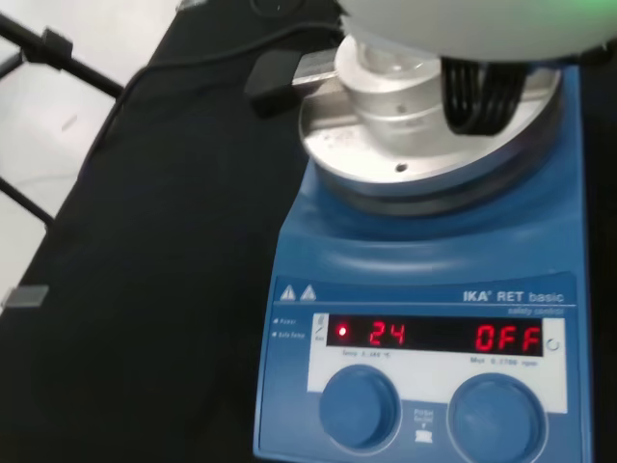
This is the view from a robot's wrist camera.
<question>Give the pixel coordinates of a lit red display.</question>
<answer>column 438, row 338</answer>
